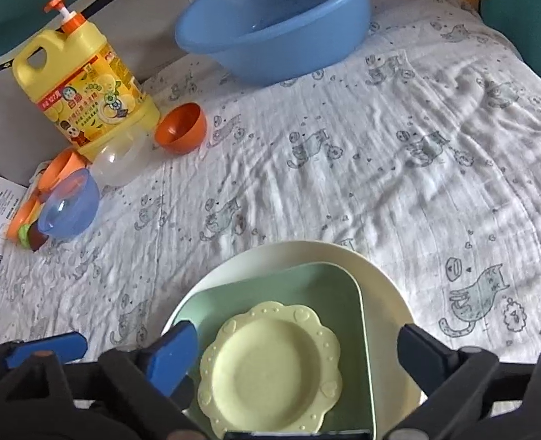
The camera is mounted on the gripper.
The point at (135, 33) further away than the point at (220, 314)? Answer in JSON.
=> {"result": true}
How far away does the point at (176, 192) sit from the point where this was shot (centimetres)? Answer in JSON.
=> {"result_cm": 40.3}
Check the photo: how much farther is the point at (333, 44) than the point at (275, 407) (centimetres)? Answer in JSON.
=> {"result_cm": 17.5}
The point at (135, 33) and the point at (275, 407): distance (centimetres)? Answer in JSON.
=> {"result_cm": 60.9}
How distant is the point at (252, 150) from the point at (176, 192) (centimetres)? Answer in JSON.
=> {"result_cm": 9.5}
What's the length of the vector from the point at (220, 314) to the point at (159, 192) (centimetres)? Answer in JSON.
=> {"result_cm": 20.6}
How far does the camera sit from the point at (159, 192) (centimetres)? Answer in JSON.
=> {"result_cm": 42.0}
Let me know whether the point at (252, 150) is farther from the camera than 20 centimeters. Answer in JSON.
=> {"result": true}
